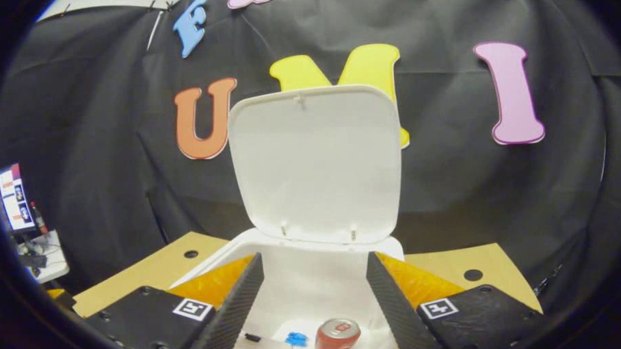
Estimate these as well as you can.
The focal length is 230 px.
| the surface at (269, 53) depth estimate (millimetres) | 550 |
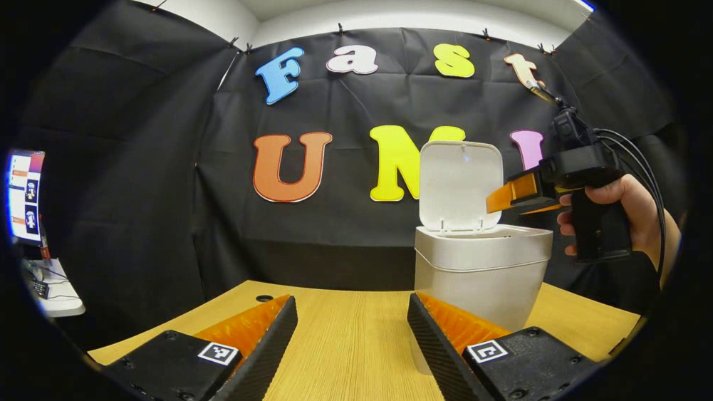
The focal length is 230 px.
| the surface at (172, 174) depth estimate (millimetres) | 598 |
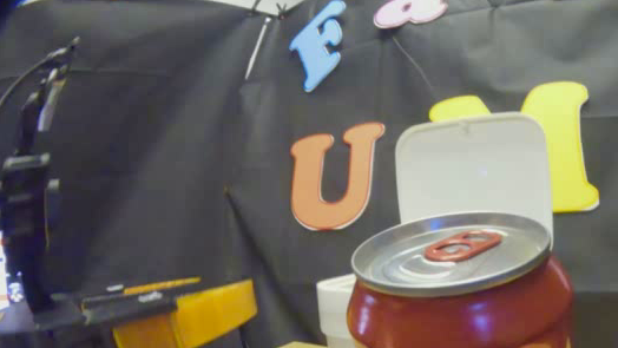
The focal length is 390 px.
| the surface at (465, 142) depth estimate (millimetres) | 418 |
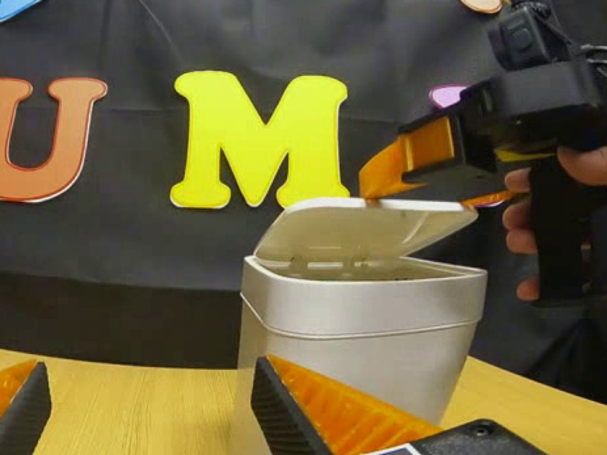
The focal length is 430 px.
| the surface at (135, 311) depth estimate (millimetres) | 635 |
